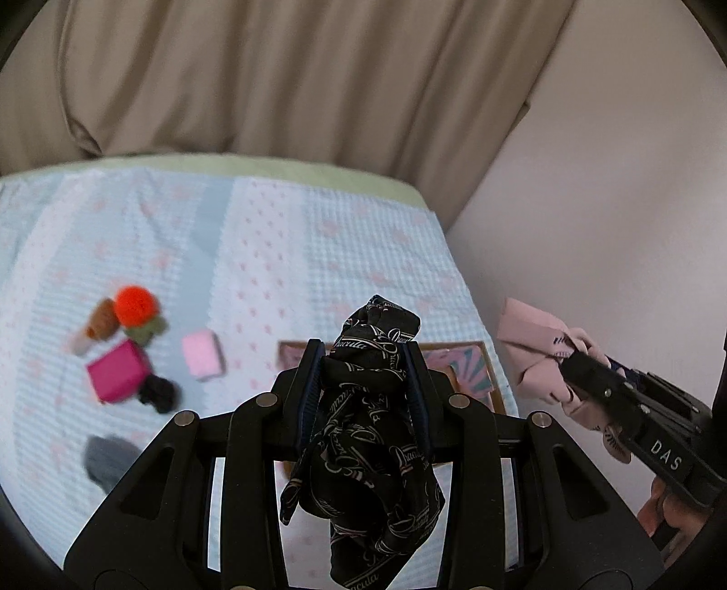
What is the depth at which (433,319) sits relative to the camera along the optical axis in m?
0.55

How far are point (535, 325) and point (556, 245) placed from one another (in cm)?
56.3

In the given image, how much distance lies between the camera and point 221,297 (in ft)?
1.45

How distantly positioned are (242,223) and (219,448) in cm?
55.9

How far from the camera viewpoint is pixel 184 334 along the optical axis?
380mm

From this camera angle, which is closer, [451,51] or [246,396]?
[246,396]

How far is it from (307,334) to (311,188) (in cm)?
40.3

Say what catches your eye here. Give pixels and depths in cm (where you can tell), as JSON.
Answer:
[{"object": "magenta block", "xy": [116, 377]}, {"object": "light pink block", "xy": [203, 354], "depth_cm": 34.6}, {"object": "pale blue bedspread", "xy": [318, 254], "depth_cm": 56.7}, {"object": "orange pompom", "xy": [133, 305], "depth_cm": 32.8}]

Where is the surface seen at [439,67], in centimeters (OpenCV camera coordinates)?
(21.7, -60.5, 60.5)

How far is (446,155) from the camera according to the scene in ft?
2.56

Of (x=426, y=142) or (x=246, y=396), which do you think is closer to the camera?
(x=246, y=396)

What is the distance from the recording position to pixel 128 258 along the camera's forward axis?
1.340ft

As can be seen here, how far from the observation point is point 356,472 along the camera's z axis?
7.5 cm

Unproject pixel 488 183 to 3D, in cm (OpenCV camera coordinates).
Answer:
(38.9, -30.4, 77.4)

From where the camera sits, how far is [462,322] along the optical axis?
56.6 cm

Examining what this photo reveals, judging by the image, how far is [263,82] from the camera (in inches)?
21.75

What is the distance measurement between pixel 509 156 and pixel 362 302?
2.007 ft

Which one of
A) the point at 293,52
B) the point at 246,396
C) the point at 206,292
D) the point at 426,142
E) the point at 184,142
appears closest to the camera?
the point at 246,396
